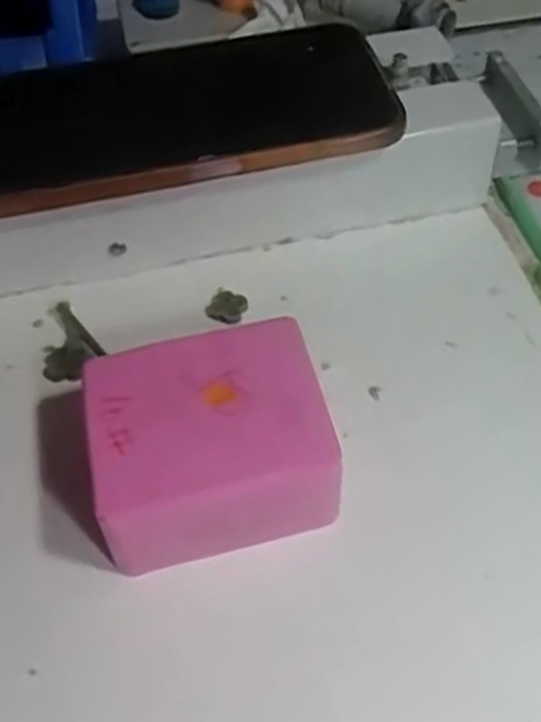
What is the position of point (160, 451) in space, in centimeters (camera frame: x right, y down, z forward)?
(-3.0, 2.5, 23.9)

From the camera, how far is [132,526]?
232mm

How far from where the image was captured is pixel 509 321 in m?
0.309

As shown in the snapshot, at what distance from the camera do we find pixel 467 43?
0.405 metres

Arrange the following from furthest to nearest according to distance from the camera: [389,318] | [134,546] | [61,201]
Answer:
[389,318] → [61,201] → [134,546]

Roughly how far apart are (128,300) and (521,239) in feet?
0.522

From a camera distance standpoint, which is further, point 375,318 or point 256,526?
point 375,318

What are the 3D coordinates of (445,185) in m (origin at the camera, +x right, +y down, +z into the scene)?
(0.070, -0.070, 0.330)

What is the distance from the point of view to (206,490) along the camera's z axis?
0.761ft

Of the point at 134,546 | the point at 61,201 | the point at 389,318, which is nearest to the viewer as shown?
the point at 134,546

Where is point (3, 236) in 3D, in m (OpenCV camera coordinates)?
(-0.094, -0.044, 0.298)

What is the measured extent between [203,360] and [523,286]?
136 millimetres

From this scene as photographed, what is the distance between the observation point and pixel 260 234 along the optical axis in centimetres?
32.7

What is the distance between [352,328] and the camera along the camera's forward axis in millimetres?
313

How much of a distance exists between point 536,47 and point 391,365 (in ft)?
0.675

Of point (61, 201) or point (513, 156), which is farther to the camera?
point (513, 156)

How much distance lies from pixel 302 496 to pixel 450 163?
15.2 cm

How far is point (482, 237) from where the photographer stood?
0.332 meters

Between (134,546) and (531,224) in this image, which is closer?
(134,546)

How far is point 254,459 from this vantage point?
236 mm

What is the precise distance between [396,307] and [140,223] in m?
0.101

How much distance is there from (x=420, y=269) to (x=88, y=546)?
16.0 centimetres

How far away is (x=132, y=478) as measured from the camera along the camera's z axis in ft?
0.762
